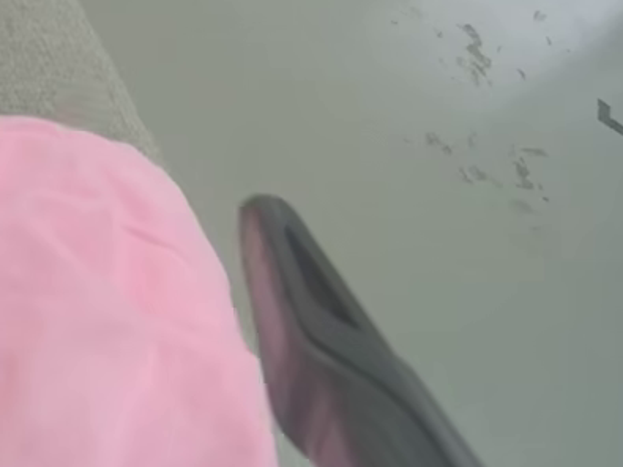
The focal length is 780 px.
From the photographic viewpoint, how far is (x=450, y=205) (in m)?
0.967

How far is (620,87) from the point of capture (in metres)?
1.262

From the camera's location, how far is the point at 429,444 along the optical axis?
7.9 cm

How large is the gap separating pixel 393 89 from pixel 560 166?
0.781 ft

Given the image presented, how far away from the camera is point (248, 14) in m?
0.935

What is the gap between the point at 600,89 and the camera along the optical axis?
1232mm

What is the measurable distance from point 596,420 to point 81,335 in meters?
0.854

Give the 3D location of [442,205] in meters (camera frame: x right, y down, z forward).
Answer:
(0.139, -0.034, 0.959)

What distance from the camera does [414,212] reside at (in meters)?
0.932

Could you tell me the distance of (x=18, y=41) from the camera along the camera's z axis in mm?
268

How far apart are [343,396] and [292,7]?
0.947m

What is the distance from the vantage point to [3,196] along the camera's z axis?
0.174 meters

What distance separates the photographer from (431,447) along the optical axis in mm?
78

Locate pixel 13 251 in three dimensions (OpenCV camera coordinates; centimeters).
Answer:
(-6.4, 0.5, 16.7)

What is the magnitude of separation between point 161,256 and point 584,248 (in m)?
0.922

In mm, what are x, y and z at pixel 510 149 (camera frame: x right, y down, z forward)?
(233, -107, 1068)
